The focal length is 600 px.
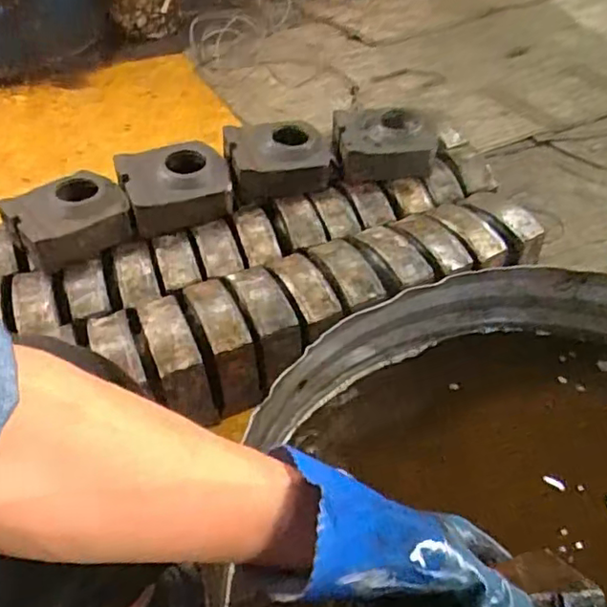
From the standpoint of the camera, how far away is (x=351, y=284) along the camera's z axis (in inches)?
37.47

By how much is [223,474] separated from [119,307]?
709mm

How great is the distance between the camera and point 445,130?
4.301 feet

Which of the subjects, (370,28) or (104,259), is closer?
(104,259)

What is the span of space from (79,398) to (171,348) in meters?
0.58

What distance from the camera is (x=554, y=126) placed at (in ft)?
5.54

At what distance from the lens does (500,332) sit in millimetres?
670

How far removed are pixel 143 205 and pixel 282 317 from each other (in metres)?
0.34

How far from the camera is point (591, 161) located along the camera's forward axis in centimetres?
156.6

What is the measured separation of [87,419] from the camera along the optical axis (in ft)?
0.99

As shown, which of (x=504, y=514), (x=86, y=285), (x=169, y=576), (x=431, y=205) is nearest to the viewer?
(x=504, y=514)

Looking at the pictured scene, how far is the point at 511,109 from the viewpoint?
69.31 inches

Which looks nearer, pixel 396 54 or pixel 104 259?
pixel 104 259

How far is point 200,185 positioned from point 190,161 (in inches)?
3.35

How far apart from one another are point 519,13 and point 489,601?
8.083 feet

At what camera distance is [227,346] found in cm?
88.6

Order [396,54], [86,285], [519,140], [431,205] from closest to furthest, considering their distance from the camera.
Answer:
1. [86,285]
2. [431,205]
3. [519,140]
4. [396,54]

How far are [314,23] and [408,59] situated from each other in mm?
408

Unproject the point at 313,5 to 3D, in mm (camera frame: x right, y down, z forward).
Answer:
(40, -1271, 2558)

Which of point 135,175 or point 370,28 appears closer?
point 135,175

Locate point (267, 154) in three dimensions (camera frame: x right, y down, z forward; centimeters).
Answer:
(-6.8, -27.9, 112.4)

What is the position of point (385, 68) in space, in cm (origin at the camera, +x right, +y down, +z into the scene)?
(27.6, -79.1, 202.3)

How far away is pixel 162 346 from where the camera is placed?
2.898 ft
